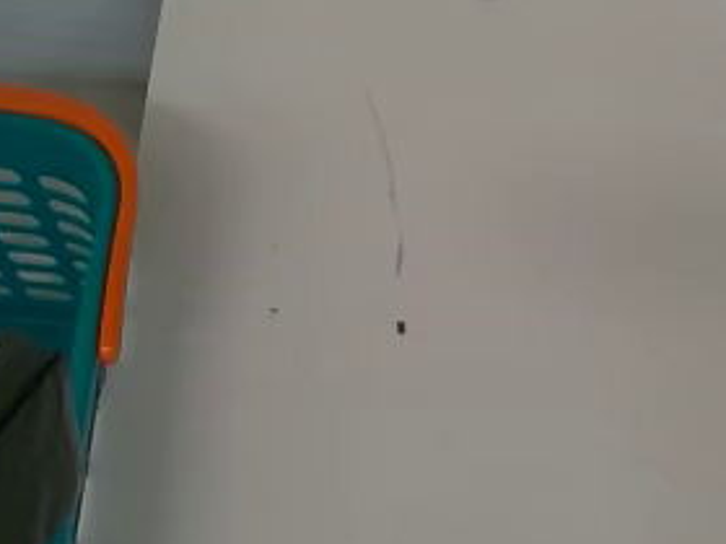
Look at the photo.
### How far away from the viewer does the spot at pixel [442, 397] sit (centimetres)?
About 45.7 cm.

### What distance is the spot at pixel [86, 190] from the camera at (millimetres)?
Depth: 488 mm.

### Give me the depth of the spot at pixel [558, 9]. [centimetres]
55.3 cm from the camera.

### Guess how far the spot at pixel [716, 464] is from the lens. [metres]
It's 0.445 m away.

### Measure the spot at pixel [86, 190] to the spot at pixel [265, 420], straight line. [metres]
Best guess: 0.137 m.

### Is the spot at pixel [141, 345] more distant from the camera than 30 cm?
Yes.

